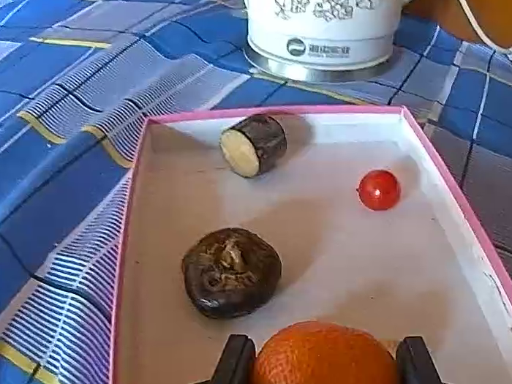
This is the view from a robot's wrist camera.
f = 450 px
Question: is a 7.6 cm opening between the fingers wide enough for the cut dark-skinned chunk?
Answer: yes

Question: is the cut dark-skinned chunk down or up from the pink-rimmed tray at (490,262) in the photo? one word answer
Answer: up

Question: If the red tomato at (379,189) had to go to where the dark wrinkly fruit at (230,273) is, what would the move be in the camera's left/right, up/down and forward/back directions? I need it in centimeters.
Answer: 7.6 cm left; 4.4 cm down; 6.1 cm back

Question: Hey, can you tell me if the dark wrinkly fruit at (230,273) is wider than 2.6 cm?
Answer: yes

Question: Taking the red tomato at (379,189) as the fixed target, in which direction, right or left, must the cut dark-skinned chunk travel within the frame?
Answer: right

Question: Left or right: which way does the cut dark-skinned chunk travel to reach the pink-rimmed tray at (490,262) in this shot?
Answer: right

